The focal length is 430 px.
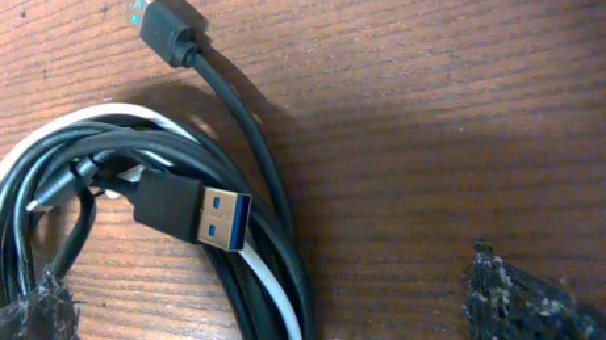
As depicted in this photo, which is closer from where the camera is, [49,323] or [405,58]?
[49,323]

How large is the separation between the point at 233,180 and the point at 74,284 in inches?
3.34

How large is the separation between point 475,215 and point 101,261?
0.117m

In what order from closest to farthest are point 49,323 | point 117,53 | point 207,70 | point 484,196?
1. point 49,323
2. point 484,196
3. point 207,70
4. point 117,53

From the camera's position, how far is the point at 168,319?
0.131 metres

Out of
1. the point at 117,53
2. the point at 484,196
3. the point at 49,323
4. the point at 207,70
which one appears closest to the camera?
the point at 49,323

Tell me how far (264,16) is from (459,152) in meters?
0.068

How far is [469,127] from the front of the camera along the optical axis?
0.345 feet

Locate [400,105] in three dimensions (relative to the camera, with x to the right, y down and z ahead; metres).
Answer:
(0.024, -0.016, 0.111)

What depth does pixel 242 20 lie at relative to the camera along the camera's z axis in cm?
12.9

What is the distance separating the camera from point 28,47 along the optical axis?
0.165 metres

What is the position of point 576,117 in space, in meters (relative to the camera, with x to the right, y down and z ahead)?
(0.059, -0.012, 0.098)

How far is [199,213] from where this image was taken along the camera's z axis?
99 mm

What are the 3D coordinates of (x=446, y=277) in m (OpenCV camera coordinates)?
(0.033, 0.025, 0.105)

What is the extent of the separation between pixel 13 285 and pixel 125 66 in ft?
0.269

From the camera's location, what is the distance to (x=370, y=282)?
4.36 inches

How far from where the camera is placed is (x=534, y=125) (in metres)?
0.101

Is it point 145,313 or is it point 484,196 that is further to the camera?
point 145,313

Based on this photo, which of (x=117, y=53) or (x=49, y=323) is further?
(x=117, y=53)

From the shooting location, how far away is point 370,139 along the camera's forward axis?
4.45 inches

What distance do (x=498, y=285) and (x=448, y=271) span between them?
0.046ft

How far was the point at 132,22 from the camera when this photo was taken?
0.468 ft
